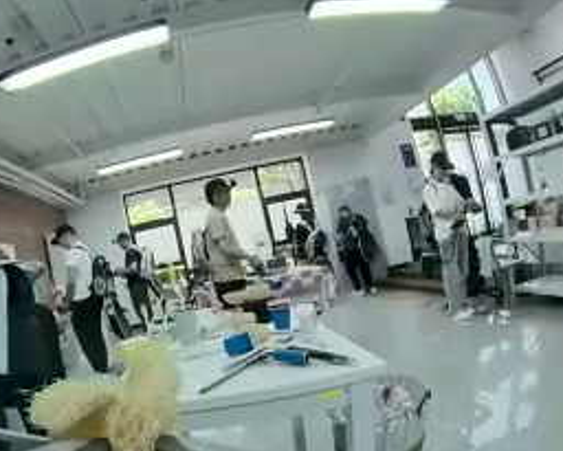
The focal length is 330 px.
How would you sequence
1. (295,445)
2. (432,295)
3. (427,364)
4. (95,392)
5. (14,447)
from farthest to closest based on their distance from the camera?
(432,295)
(427,364)
(295,445)
(14,447)
(95,392)

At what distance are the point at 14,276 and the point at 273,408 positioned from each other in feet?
2.94

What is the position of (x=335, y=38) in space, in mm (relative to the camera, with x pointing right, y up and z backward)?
(621, 1806, -3303)

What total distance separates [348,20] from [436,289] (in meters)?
3.12

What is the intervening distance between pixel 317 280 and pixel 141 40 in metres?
2.12

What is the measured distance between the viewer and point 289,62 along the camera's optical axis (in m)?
3.56

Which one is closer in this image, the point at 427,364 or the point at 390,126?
the point at 427,364

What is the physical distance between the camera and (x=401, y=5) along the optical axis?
2456 mm

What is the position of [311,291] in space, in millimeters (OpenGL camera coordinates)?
(242, -504, -2680)

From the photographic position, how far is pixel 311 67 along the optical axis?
12.385ft

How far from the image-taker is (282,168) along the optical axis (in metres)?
5.15

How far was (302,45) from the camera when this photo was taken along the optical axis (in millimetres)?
3280

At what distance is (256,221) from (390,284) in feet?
7.22

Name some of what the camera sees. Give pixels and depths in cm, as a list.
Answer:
- scrubber [115,416]: 8.2 cm

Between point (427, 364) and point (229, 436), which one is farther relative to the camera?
point (427, 364)

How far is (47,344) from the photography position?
31.94 inches

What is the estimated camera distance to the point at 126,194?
14.200 feet

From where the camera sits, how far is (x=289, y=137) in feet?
17.15
